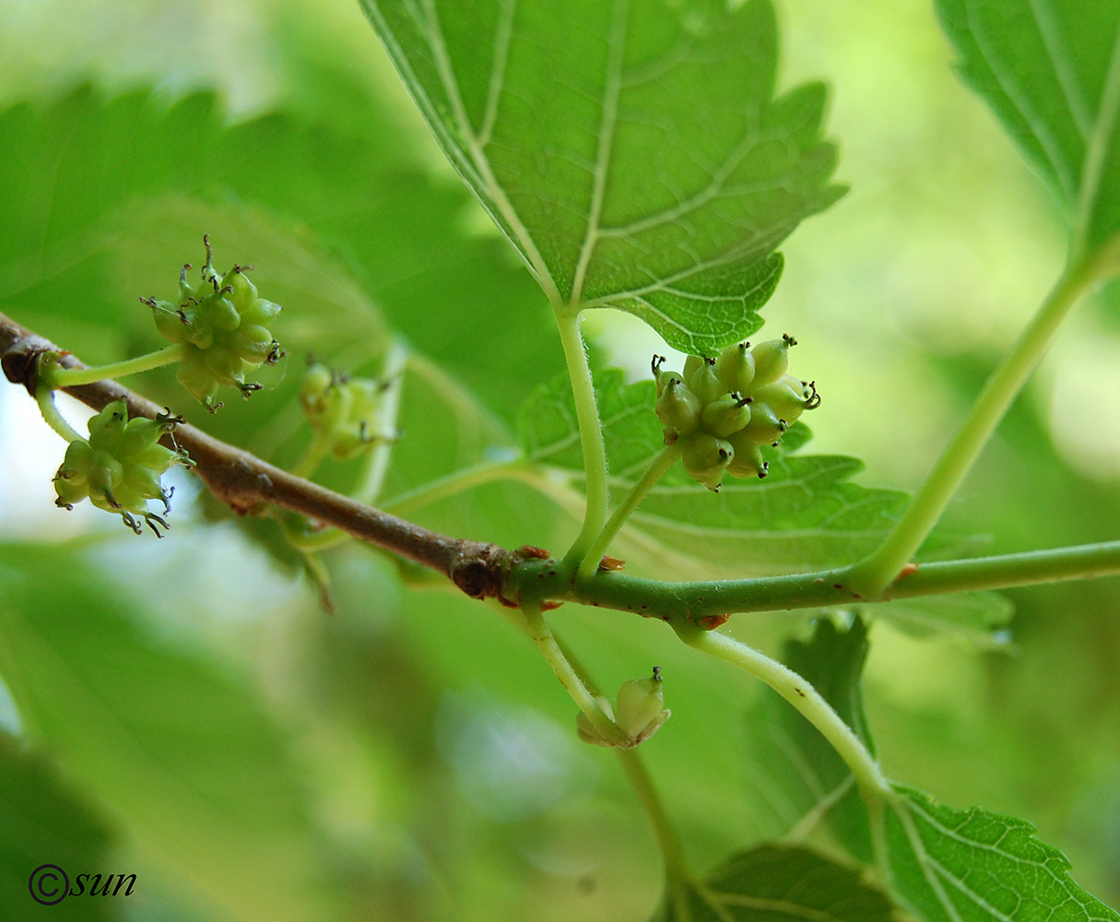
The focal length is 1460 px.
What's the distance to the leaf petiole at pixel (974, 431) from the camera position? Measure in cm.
The camera is 9.6 centimeters from the leaf petiole at pixel (974, 431).

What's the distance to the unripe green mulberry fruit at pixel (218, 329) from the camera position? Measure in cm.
The camera is 9.9 centimeters from the unripe green mulberry fruit at pixel (218, 329).

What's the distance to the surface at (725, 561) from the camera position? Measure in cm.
The camera is 12.5 centimeters from the surface at (725, 561).

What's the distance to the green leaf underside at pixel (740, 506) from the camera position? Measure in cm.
The camera is 12.0 centimeters from the green leaf underside at pixel (740, 506).

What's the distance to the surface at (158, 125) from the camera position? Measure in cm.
The camera is 15.4 centimeters from the surface at (158, 125).

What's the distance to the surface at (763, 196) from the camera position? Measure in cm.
The camera is 9.8 centimeters from the surface at (763, 196).

